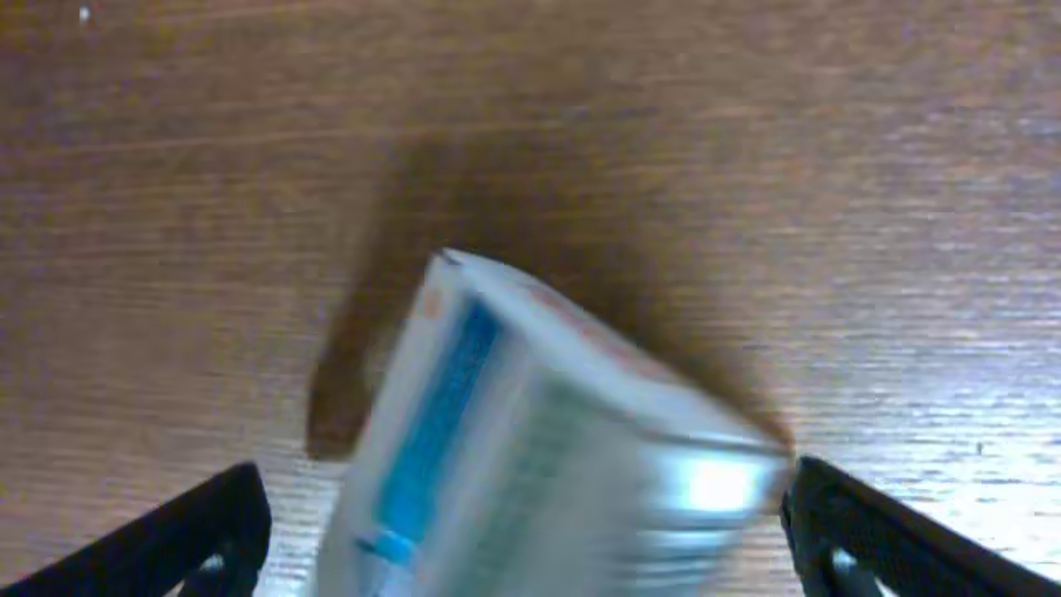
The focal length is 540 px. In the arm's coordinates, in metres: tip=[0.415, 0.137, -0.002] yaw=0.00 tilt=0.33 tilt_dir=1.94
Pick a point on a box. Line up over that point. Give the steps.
Box: at (531, 448)
Going straight down, the gripper lands at: (527, 490)
Error right in the image ≈ 0.003 m
Error up in the image ≈ 0.015 m
Image right, in the arm's axes = (cos(yaw), sin(yaw)) = (cos(0.00), sin(0.00)) = (1.000, 0.000)
Image up, in the arm's axes = (-sin(yaw), cos(yaw)) = (0.000, 1.000)
Move = error right × image right + error up × image up = 0.003 × (1.000, 0.000) + 0.015 × (0.000, 1.000) = (0.003, 0.015) m
Target = tip + move = (0.415, 0.137) + (0.003, 0.015) = (0.418, 0.152) m
Distance to move = √(0.003² + 0.015²) = 0.015 m
Lined up before moving (within 0.02 m)? 0.015 < 0.02, so yes
